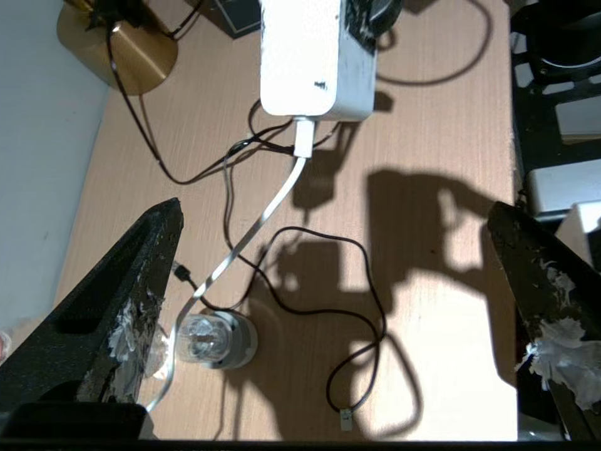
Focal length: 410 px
nearest to cam (the surface at (137, 62)|the surface at (518, 374)):
the surface at (518, 374)
the surface at (338, 254) ↔ the surface at (485, 118) distance:
22.3 cm
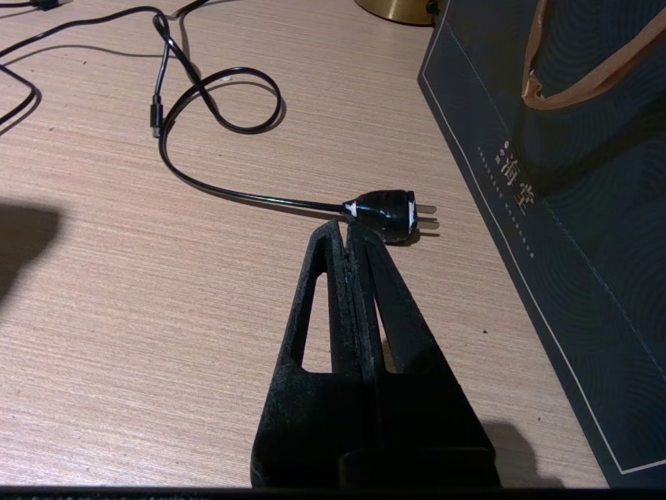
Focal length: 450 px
nearest to cam (the surface at (141, 386)|the round black plug at (389, 215)):
the surface at (141, 386)
the surface at (529, 462) ↔ the round black plug at (389, 215) distance:
13.6 cm
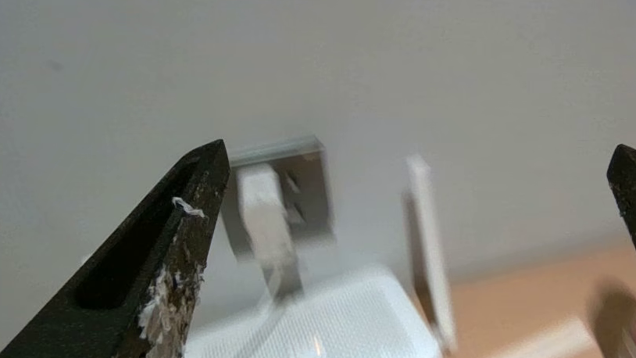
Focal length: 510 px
nearest to cam (the surface at (12, 87)|the router at (337, 349)):
the surface at (12, 87)
the socket at (310, 186) ↔ the router at (337, 349) distance:
15.1 cm
